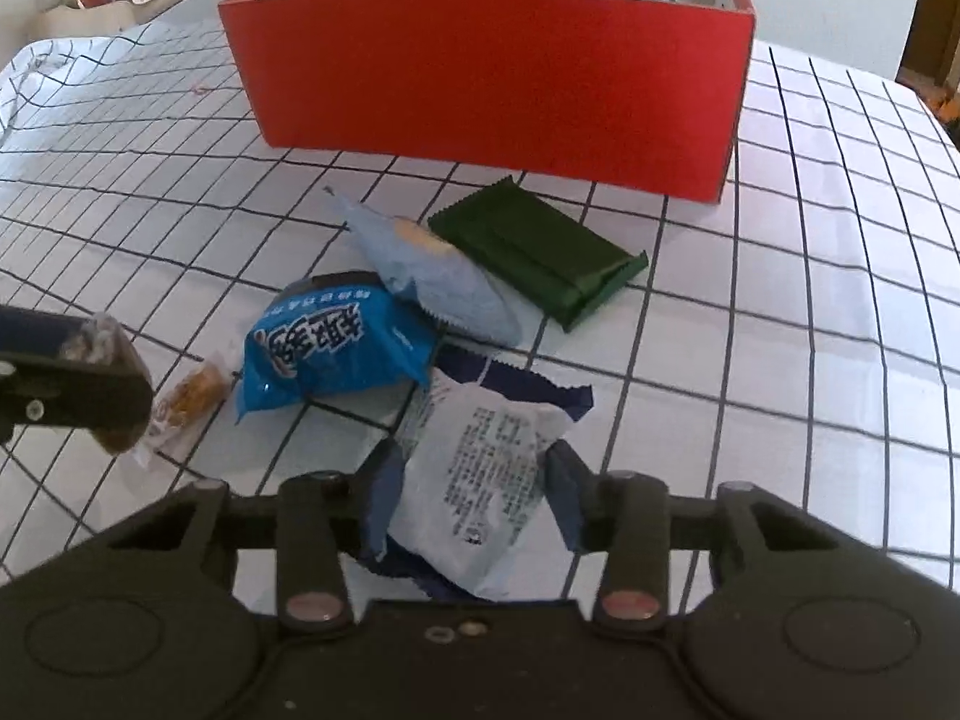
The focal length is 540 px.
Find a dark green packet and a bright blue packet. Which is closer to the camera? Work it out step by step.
Dark green packet: at (552, 259), depth: about 22.4 cm
Bright blue packet: at (335, 333), depth: about 17.4 cm
Compare the depths: 17.4 < 22.4
Closer: bright blue packet
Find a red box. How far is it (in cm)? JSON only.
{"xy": [560, 43], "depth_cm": 20.8}
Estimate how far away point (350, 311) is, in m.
0.174
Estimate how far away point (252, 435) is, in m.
0.198
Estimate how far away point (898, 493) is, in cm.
15.3
